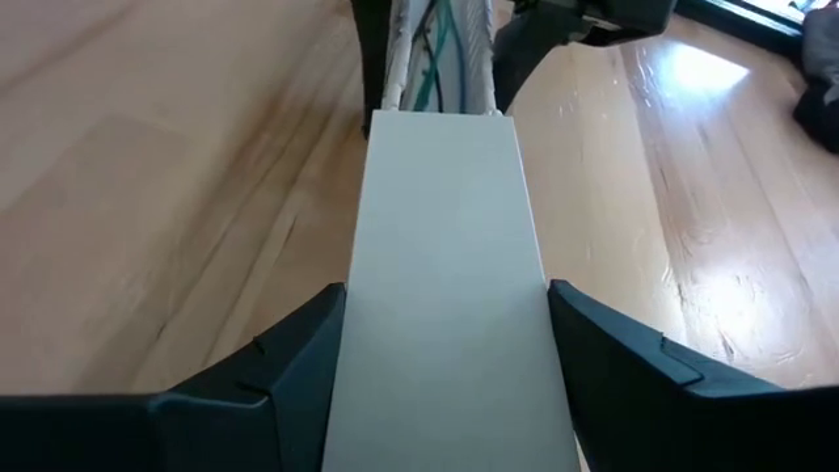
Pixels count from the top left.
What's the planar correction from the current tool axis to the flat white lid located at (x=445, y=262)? left: 0.4 cm; up: 1.4 cm
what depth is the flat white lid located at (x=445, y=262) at 10.3 cm
